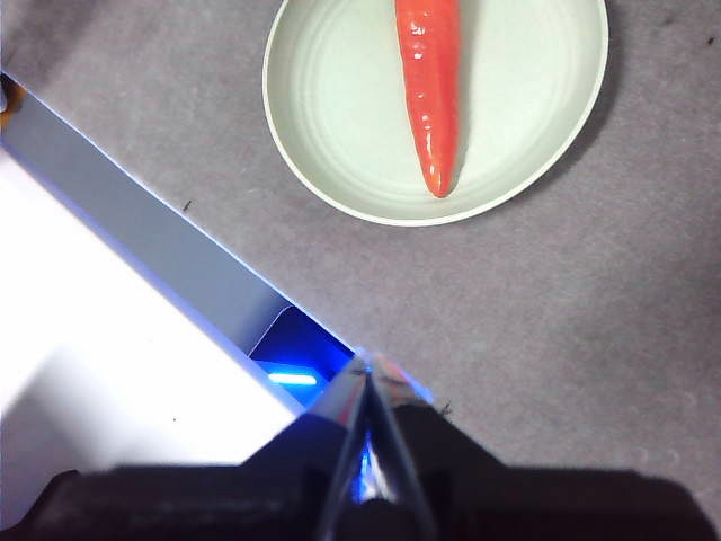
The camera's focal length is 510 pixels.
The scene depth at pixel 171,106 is 361 mm.
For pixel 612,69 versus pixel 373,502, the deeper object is pixel 612,69.
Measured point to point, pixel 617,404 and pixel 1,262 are 428 mm apart.
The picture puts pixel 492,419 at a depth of 279 mm.
